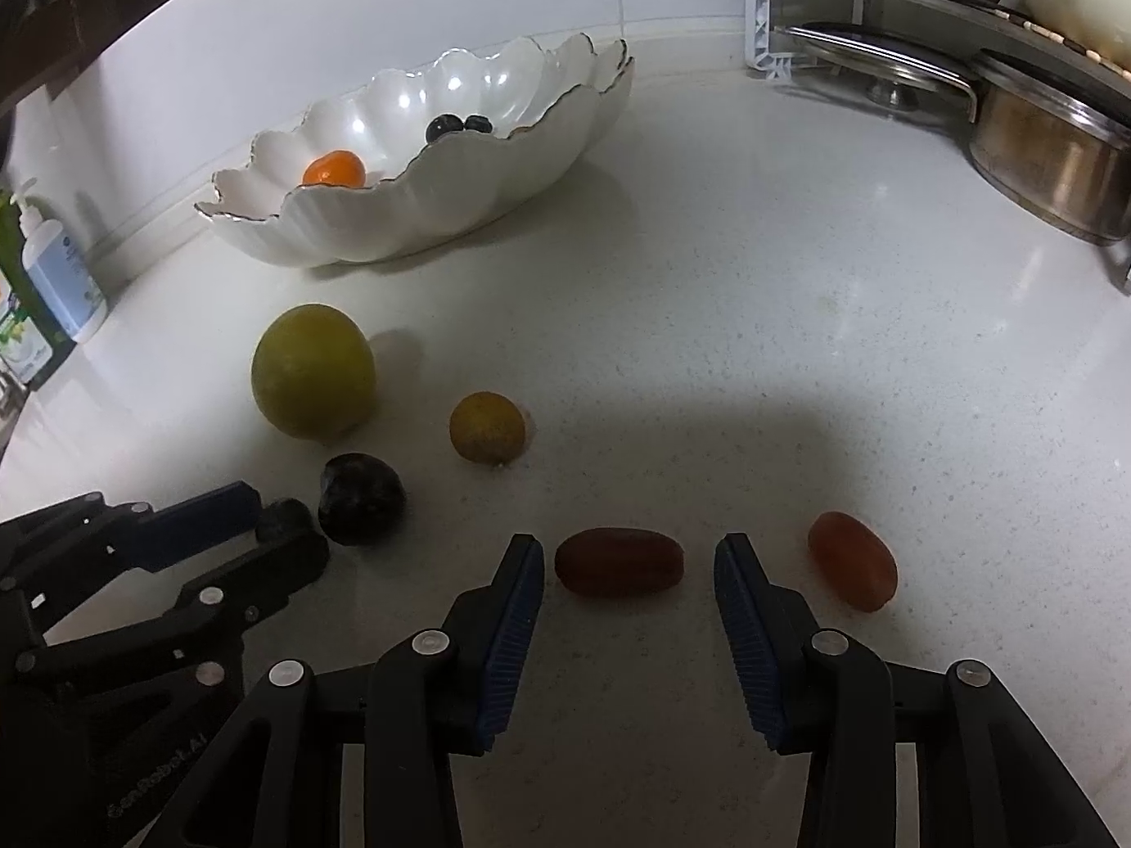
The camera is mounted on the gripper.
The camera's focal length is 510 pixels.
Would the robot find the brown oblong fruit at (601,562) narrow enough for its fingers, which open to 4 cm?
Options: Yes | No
Yes
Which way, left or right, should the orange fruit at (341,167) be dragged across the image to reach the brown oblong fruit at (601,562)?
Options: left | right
right
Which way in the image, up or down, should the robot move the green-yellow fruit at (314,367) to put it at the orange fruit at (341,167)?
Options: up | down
up
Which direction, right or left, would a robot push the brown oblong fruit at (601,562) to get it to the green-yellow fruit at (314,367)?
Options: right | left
left
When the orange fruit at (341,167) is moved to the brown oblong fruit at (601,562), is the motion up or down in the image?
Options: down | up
down
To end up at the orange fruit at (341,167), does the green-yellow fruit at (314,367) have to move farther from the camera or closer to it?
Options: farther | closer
farther
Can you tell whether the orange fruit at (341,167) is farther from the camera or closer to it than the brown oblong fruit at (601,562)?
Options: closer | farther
farther
